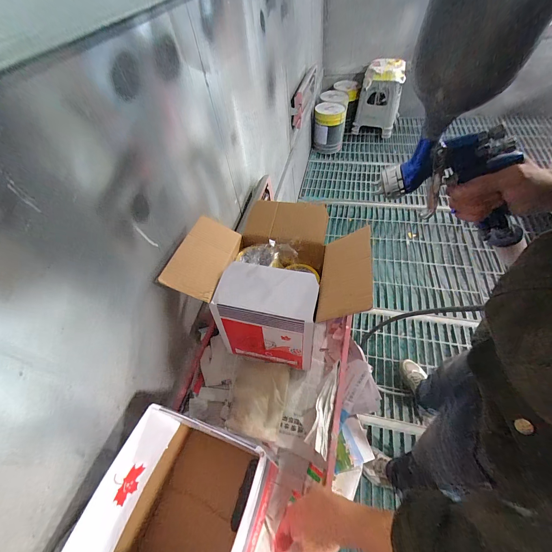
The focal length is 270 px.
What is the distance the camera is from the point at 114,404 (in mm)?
461

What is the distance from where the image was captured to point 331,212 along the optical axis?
1.910 metres

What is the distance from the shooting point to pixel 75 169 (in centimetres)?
36.3

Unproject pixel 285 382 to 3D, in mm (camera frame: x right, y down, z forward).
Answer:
(20, 234, 586)

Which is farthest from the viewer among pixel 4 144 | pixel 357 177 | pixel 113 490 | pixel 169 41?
pixel 357 177

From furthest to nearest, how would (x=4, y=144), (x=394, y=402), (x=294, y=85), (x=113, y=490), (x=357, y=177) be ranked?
(x=357, y=177) → (x=294, y=85) → (x=394, y=402) → (x=113, y=490) → (x=4, y=144)

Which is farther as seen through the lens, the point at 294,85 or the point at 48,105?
the point at 294,85

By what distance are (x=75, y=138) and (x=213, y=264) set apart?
297 mm

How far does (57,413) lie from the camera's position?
0.362 metres

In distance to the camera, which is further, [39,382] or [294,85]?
[294,85]

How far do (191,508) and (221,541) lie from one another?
0.077 meters

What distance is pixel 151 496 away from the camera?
0.484 metres

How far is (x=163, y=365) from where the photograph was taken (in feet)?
2.004

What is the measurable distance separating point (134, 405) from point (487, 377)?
57.9cm

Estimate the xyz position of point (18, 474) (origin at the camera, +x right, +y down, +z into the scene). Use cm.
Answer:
(-31.5, 24.3, 32.6)

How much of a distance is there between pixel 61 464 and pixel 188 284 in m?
0.318

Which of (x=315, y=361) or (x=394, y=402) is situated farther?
(x=394, y=402)

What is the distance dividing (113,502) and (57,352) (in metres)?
0.246

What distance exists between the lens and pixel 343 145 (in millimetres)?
2348

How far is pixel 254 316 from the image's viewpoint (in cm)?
50.4

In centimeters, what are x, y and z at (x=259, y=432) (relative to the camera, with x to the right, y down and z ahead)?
(-3.4, 31.7, 54.0)

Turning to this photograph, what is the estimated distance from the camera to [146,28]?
45.3 centimetres

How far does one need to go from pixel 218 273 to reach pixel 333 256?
241 millimetres
